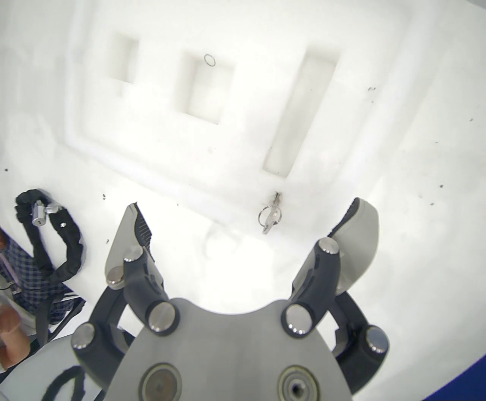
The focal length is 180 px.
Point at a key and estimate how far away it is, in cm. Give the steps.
Position in the image: (269, 217)
Opposite edges: (264, 207), (280, 220)
Size in pixels = sqrt((280 - 264)^2 + (220 - 207)^2) = 21 px
Real size: about 1.8 cm
Distance from the camera = focal length * real size / size in pixels = 180 * 1.8 / 21 = 15.4 cm
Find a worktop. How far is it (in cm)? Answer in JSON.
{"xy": [398, 190], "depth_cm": 14.7}
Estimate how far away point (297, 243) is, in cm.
15.9
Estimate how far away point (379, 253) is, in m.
0.167
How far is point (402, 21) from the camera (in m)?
0.093
